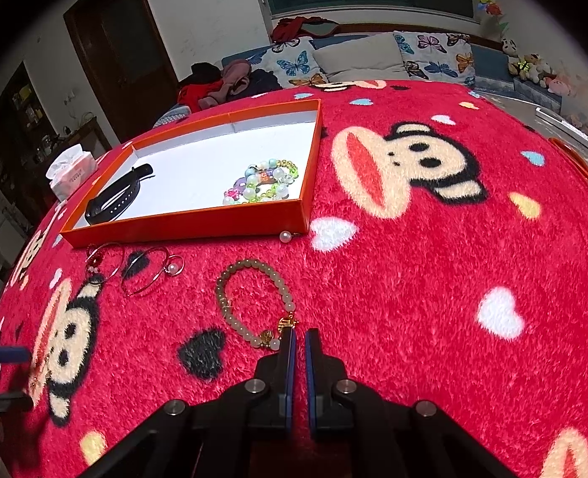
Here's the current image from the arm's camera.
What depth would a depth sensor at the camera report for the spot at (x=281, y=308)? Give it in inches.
5.5 inches
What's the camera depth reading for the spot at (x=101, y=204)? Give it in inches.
10.7 inches
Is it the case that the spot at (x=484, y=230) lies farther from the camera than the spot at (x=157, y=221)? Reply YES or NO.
NO
